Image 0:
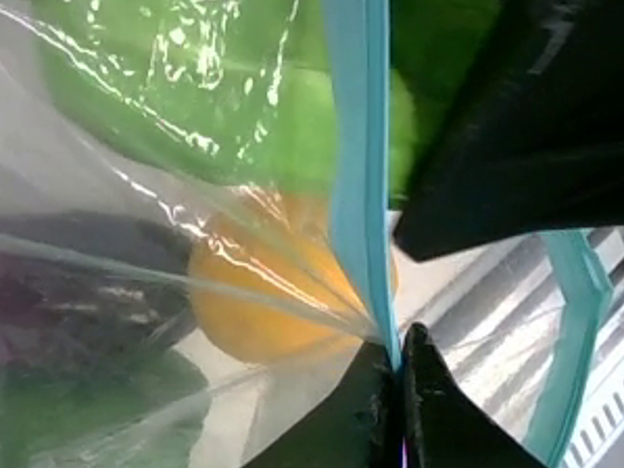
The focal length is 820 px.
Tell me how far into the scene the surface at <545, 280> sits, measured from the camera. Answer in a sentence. From where the picture was taken, the surface at <545, 280> is about 0.442 m away.
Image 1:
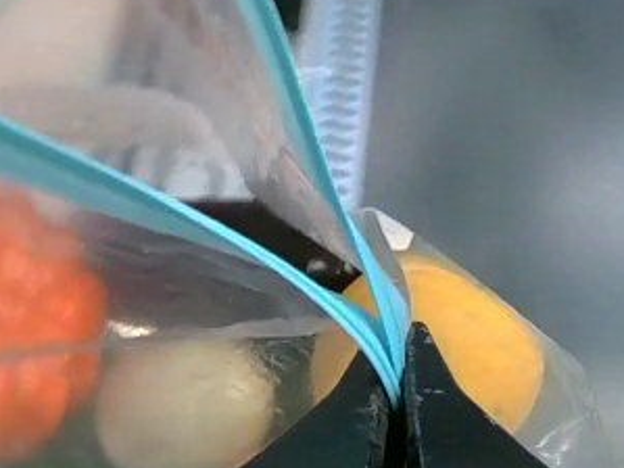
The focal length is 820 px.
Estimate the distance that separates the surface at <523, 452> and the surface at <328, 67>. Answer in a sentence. Measured in 3D, the distance from the surface at <523, 452> to the surface at <328, 67> is 0.446 m.
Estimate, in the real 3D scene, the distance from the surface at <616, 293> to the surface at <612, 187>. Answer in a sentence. The direct distance between the surface at <616, 293> and the surface at <612, 187> works out to 0.080 m.
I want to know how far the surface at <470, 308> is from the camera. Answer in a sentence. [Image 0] The surface at <470, 308> appears at a camera distance of 0.415 m.
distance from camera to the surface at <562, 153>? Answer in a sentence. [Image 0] In camera coordinates, the surface at <562, 153> has a depth of 0.155 m.
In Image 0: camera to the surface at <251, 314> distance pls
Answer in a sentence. The surface at <251, 314> appears at a camera distance of 0.305 m.
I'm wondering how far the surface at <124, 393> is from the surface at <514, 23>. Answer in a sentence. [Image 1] Going straight from the surface at <514, 23> to the surface at <124, 393> covers 0.437 m.
